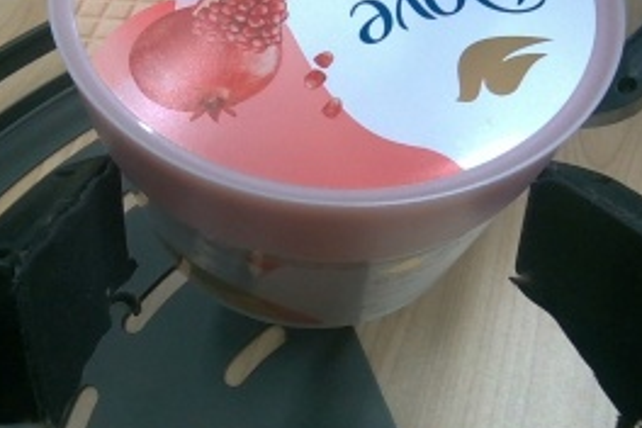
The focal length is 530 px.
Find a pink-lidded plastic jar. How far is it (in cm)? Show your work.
Location: (341, 40)
Edges: (86, 102), (597, 102)
Size in pixels = 597 − 86 = 511 px
True size ≈ 6.9 cm
Depth = focal length × true size ÷ size in pixels = 530 × 6.9 ÷ 511 = 7.2 cm
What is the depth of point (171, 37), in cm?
7.5
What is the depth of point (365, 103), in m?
0.07
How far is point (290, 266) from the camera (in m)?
0.08
